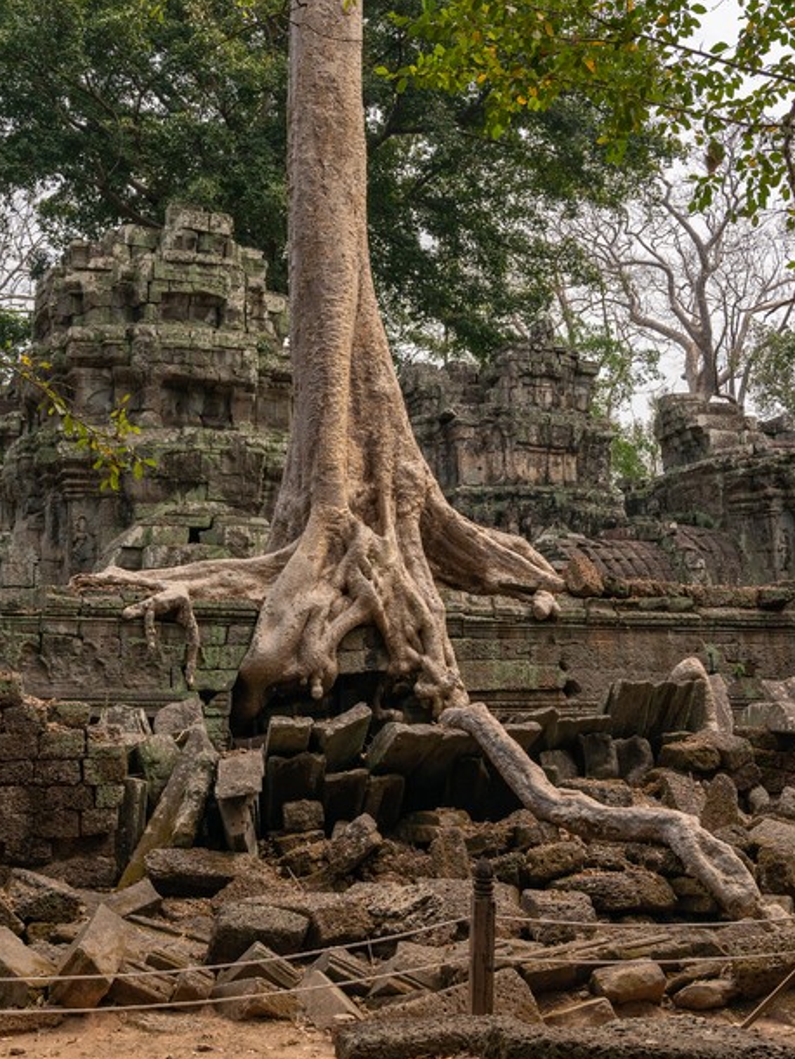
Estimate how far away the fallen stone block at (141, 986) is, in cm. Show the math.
Edges: (111, 984), (174, 983)
Actual size ≈ 24.2 cm
Size in the image = √((174 - 111)² + (984 - 983)²) = 63 px
Focal length ≈ 1410 px
Distance from the camera = focal length · actual size / size in the image = 1410 · 24.2 / 63 = 541.6 cm
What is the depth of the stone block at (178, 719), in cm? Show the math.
Edges: (152, 727), (203, 713)
Actual size ≈ 31.3 cm
Size in the image = √((203 - 152)² + (727 - 713)²) = 53 px
Distance from the camera = focal length · actual size / size in the image = 1410 · 31.3 / 53 = 832.7 cm
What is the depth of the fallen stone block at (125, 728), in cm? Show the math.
Edges: (100, 725), (150, 726)
Actual size ≈ 29.4 cm
Size in the image = √((150 - 100)² + (726 - 725)²) = 50 px
Distance from the camera = focal length · actual size / size in the image = 1410 · 29.4 / 50 = 829.1 cm
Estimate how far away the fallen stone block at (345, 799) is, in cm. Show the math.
Edges: (329, 773), (329, 831)
Actual size ≈ 31.0 cm
Size in the image = 831 - 773 = 58 px
Distance from the camera = focal length · actual size / size in the image = 1410 · 31.0 / 58 = 753.6 cm
